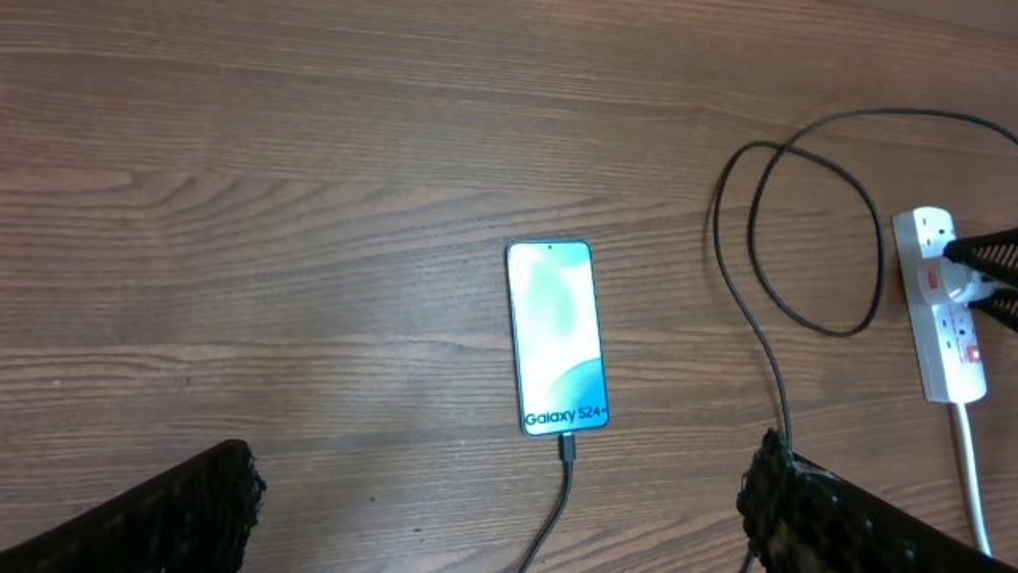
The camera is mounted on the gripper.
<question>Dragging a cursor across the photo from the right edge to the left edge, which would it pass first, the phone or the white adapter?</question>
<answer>the white adapter</answer>
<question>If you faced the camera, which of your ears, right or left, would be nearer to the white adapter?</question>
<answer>left</answer>
